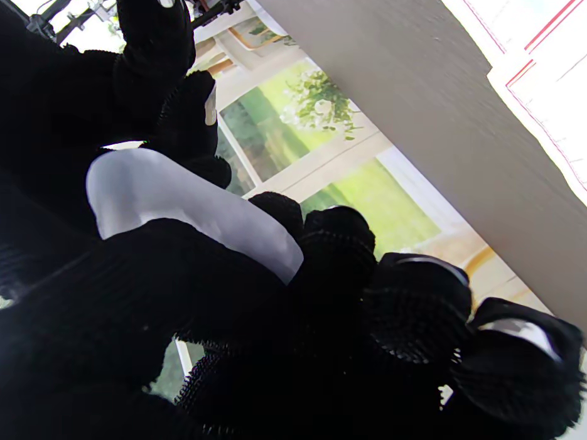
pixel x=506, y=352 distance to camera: 6.5 centimetres
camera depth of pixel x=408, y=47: 34.1 centimetres
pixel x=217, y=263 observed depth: 7.5 centimetres
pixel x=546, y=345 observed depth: 6.4 centimetres
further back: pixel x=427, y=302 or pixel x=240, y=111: pixel x=240, y=111
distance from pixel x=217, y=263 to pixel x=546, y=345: 6.6 centimetres
